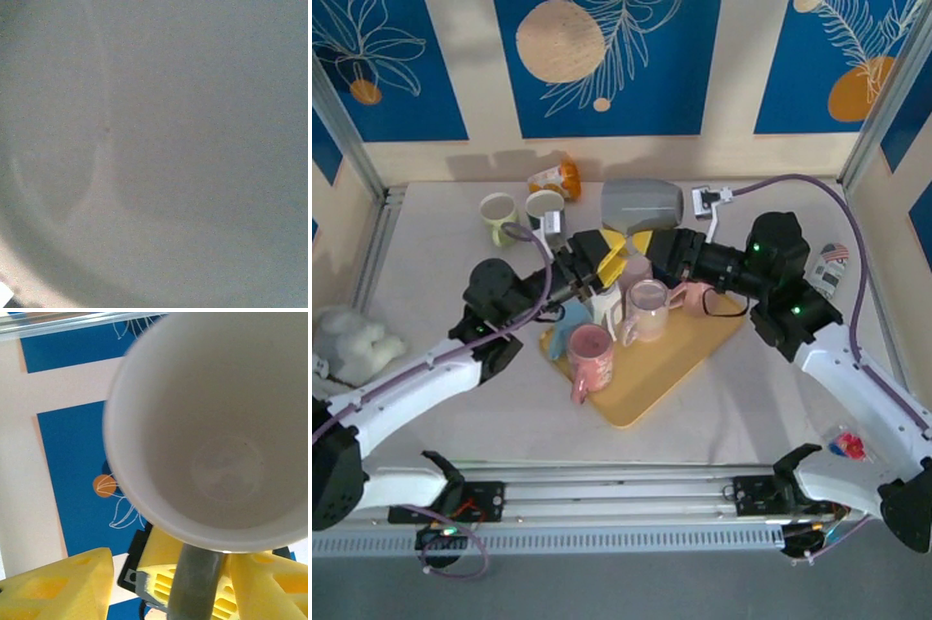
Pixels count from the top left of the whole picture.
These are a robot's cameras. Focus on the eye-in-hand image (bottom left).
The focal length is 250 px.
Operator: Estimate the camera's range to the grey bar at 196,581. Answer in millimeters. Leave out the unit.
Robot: 81
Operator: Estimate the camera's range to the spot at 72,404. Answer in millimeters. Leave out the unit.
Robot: 692
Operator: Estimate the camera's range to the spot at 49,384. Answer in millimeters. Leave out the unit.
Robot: 691
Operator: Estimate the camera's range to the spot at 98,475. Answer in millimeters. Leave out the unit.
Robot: 686
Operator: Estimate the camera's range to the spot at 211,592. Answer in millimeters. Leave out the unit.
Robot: 82
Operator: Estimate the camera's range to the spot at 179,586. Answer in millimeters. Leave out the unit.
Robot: 83
